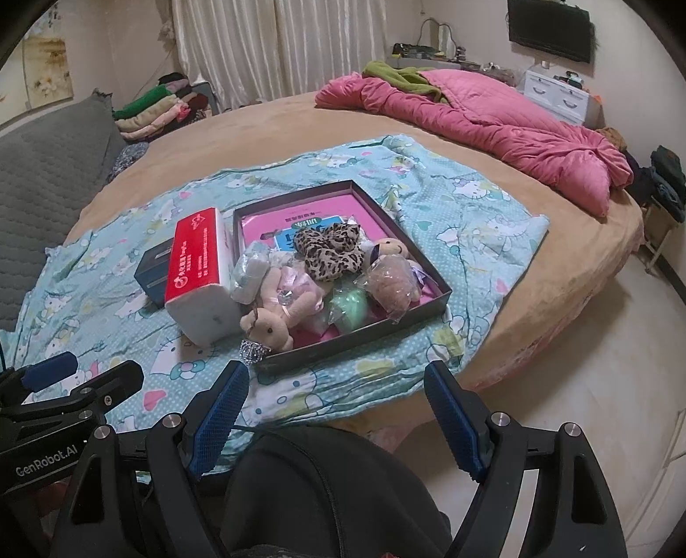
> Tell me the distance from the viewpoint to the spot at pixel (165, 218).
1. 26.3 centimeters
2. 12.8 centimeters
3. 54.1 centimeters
3
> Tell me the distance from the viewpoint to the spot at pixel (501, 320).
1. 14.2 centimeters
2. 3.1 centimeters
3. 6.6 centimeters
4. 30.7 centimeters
4
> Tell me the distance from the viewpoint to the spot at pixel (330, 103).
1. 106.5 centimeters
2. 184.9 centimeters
1
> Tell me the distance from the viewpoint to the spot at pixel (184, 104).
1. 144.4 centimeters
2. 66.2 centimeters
1
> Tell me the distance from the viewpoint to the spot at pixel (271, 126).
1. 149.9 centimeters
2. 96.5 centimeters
2
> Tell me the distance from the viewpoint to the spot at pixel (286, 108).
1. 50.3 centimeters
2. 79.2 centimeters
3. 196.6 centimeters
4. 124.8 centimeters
4
